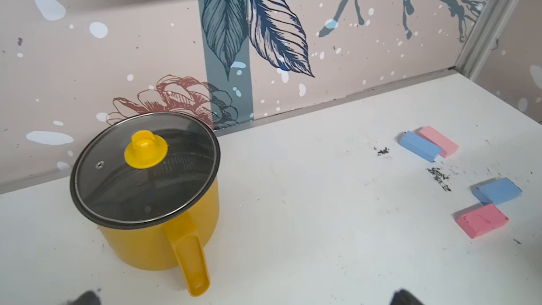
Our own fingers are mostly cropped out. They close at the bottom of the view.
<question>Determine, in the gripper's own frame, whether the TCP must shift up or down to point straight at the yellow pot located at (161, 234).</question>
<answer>down</answer>
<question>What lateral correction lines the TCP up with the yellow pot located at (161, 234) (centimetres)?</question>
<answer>left: 8.6 cm</answer>
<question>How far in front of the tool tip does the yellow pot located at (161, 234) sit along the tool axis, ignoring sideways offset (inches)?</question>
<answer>6.7 in</answer>
